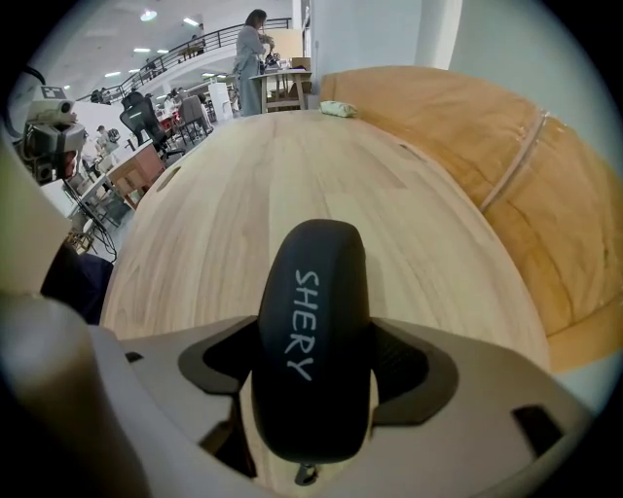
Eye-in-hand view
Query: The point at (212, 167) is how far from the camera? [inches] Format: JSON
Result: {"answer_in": 10.9}
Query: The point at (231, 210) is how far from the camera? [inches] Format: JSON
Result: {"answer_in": 7.7}
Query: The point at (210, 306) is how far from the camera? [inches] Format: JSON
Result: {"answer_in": 4.9}
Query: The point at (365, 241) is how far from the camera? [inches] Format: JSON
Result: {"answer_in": 6.4}
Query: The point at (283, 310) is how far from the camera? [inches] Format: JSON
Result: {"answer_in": 3.7}
